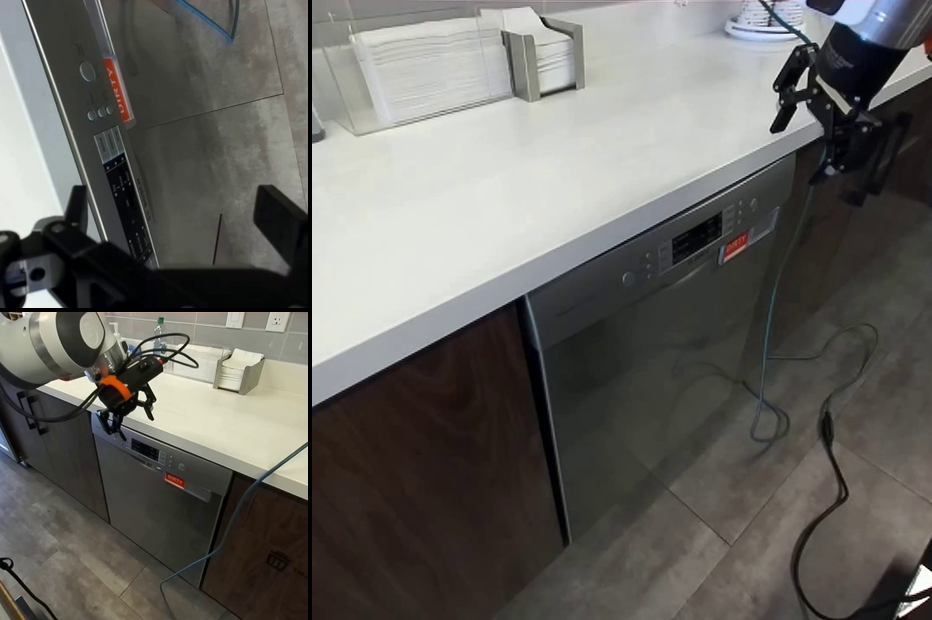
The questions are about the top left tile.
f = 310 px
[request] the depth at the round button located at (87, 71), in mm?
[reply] 298mm
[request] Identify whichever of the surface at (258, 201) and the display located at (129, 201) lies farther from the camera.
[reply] the display located at (129, 201)
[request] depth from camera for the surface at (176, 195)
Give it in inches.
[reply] 43.5in
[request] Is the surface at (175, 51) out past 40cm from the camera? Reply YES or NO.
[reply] YES
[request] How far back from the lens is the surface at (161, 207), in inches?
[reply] 43.9in
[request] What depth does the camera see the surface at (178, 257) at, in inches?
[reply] 45.5in
